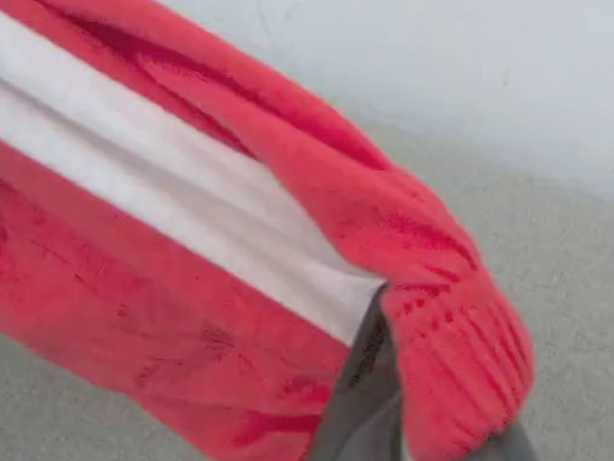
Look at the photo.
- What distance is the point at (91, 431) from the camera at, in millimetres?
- about 319 millimetres
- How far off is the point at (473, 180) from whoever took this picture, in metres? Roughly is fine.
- about 0.44 metres
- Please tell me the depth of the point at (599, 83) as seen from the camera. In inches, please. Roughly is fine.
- about 18 inches
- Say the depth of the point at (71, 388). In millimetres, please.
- about 336 millimetres
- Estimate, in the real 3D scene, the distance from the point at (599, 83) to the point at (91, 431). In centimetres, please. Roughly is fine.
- about 43 centimetres
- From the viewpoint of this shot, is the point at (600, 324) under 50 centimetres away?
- yes
